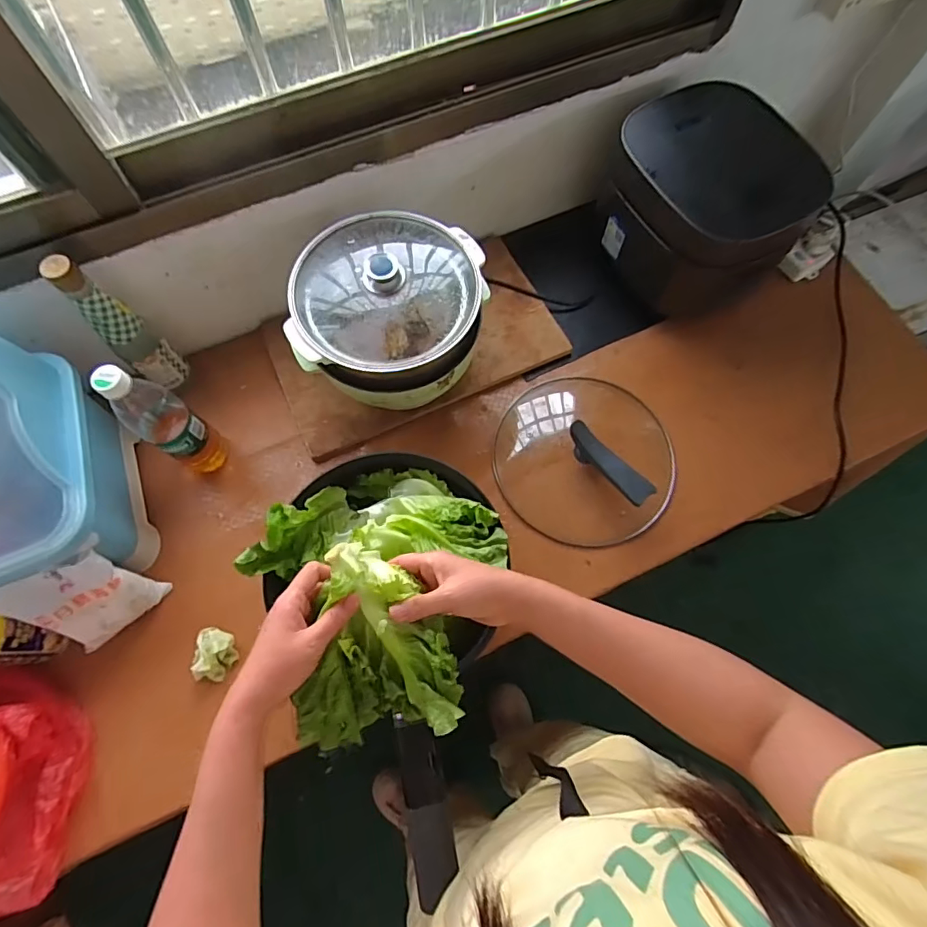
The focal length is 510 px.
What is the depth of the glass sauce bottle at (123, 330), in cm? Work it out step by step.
Edges: (48, 255), (179, 387)
Physical size ≈ 24.5 cm
Size in pixels = √((179 - 48)² + (387 - 255)²) = 186 px
Distance = focal length · physical size / size in pixels = 510 · 24.5 / 186 = 67.2 cm
